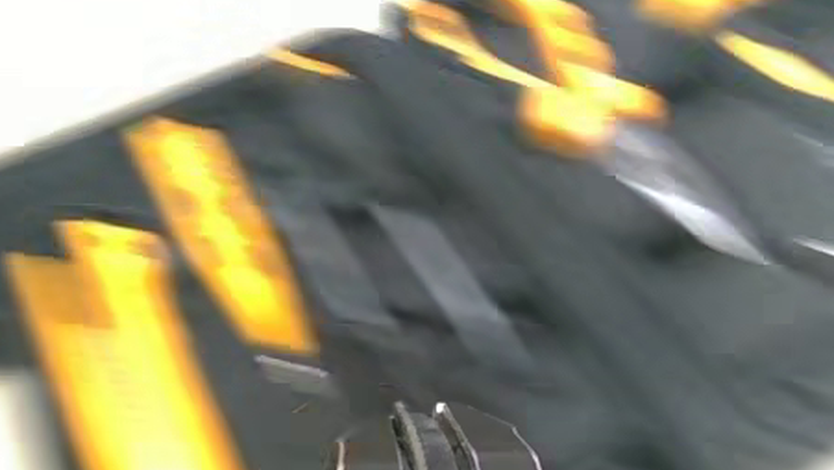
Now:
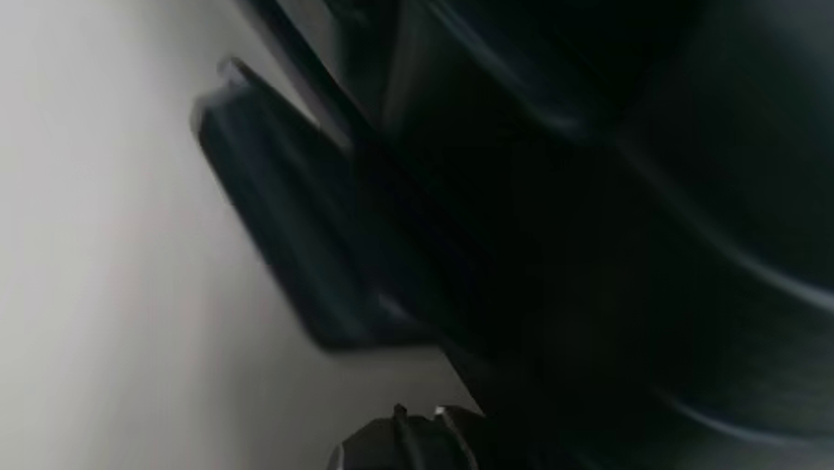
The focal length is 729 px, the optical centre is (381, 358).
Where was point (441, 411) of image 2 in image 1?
on the gripper
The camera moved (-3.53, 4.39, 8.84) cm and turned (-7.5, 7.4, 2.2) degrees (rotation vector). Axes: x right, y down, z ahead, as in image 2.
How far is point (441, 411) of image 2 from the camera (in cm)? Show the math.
Match in image 1: it moves with the camera, so can't triangulate
Depth by eye ≈ 7.5 cm
